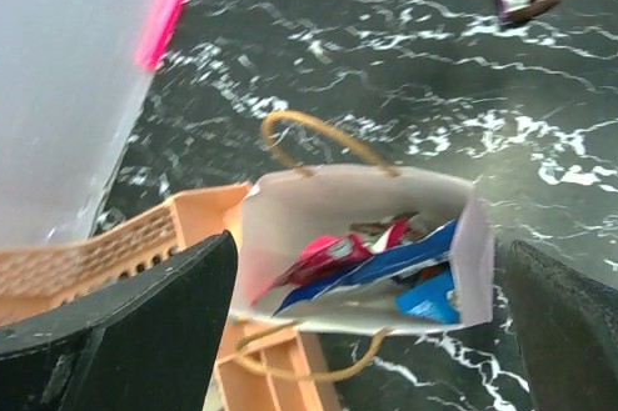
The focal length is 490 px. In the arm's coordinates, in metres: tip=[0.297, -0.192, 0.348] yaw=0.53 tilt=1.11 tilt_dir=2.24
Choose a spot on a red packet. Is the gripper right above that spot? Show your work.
Red packet: at (323, 255)
Where the gripper would land: (453, 280)
Offset right in the picture ~ -0.073 m
Offset up in the picture ~ 0.012 m
Picture right, in the arm's axes = (cos(yaw), sin(yaw)) = (cos(0.53), sin(0.53)) = (0.863, 0.506)
Picture up, in the arm's axes = (-sin(yaw), cos(yaw)) = (-0.506, 0.863)
Move = offset right * picture right + offset up * picture up = -0.073 * (0.863, 0.506) + 0.012 * (-0.506, 0.863) = (-0.069, -0.027) m
Goal = tip + move = (0.297, -0.192) + (-0.069, -0.027) = (0.228, -0.219) m
Length of the move = sqrt((-0.069)**2 + (-0.027)**2) = 0.074 m
Lined up (within 0.02 m)? 0.074 >= 0.02, so no
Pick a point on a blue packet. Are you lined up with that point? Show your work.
Blue packet: at (395, 267)
Where the gripper would land: (453, 280)
Offset right in the picture ~ -0.029 m
Offset up in the picture ~ 0.006 m
Picture right, in the arm's axes = (cos(yaw), sin(yaw)) = (cos(0.53), sin(0.53)) = (0.863, 0.506)
Picture up, in the arm's axes = (-sin(yaw), cos(yaw)) = (-0.506, 0.863)
Move = offset right * picture right + offset up * picture up = -0.029 * (0.863, 0.506) + 0.006 * (-0.506, 0.863) = (-0.028, -0.009) m
Goal = tip + move = (0.297, -0.192) + (-0.028, -0.009) = (0.269, -0.201) m
Length of the move = sqrt((-0.028)**2 + (-0.009)**2) = 0.029 m
Lined up (within 0.02 m)? 0.029 >= 0.02, so no
